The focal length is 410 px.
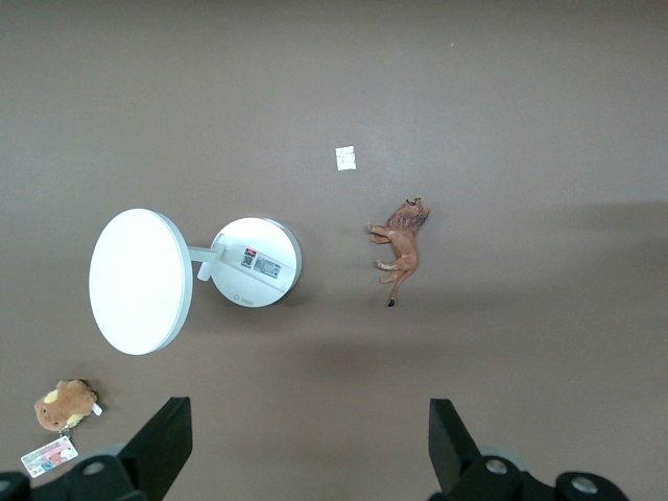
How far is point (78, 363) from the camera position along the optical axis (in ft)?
1.971

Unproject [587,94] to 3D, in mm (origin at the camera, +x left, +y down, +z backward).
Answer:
(-312, -200, -500)

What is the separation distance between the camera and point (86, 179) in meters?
0.571

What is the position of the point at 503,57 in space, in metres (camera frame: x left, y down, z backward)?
(-0.209, -0.248, -0.505)

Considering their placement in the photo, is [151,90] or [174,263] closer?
[174,263]

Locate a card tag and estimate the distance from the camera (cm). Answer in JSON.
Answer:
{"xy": [50, 456], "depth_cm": 61.8}

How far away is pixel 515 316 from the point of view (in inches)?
21.08

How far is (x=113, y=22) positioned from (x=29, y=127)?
191 millimetres

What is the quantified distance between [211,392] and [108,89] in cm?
45.2

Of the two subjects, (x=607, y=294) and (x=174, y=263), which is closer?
(x=174, y=263)

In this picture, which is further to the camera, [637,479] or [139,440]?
[637,479]

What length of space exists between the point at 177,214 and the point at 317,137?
0.222 m

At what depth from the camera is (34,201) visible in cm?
58.1

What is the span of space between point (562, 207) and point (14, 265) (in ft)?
2.544

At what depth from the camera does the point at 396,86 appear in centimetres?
52.0

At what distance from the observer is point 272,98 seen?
53.6 cm

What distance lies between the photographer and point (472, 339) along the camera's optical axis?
0.544 m

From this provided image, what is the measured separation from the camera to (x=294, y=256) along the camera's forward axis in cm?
52.3
